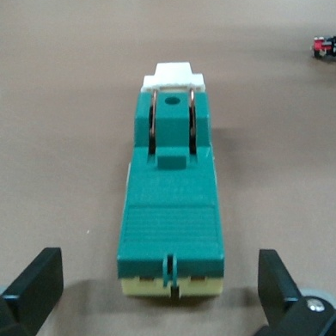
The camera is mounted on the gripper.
What's the camera depth reading for the load switch at pixel column 171, row 194, in centimeters?
Answer: The distance from the camera to the load switch at pixel column 171, row 194 is 16 centimetres.
Robot, how far up or down in your own frame do you need to shift to line up with the load switch at pixel column 171, row 194, in centimeters?
Answer: In the eye-in-hand camera, the up/down gap between the gripper's aim and the load switch at pixel column 171, row 194 is 4 centimetres up.
